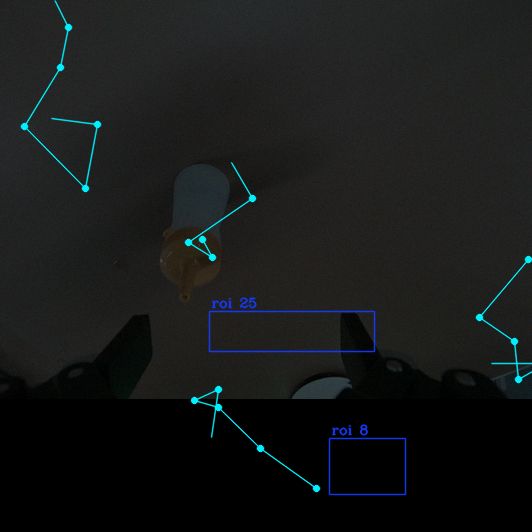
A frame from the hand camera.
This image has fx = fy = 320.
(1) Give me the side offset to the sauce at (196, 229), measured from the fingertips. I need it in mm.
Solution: left by 51 millimetres
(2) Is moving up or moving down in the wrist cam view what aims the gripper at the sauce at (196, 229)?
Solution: up
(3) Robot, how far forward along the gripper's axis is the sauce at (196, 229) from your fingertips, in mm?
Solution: 125 millimetres
